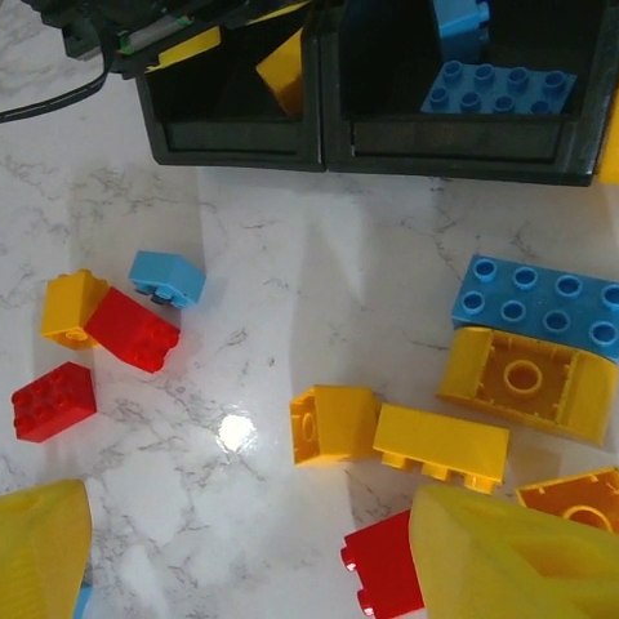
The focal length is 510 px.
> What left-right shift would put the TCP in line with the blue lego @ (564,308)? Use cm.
12.5 centimeters to the right
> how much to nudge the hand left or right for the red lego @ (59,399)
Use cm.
11.4 centimeters to the left
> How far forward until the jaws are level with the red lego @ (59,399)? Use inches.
about 7.1 inches
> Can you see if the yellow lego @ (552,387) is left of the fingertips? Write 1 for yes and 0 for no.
0
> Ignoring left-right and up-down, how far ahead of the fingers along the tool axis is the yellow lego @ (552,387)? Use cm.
about 9.9 centimeters
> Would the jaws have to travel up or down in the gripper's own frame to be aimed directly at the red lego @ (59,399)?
down
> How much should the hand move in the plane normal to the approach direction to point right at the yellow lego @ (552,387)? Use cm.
11.8 centimeters to the right, 3.7 centimeters down
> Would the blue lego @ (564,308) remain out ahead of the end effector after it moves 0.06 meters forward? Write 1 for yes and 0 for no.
1
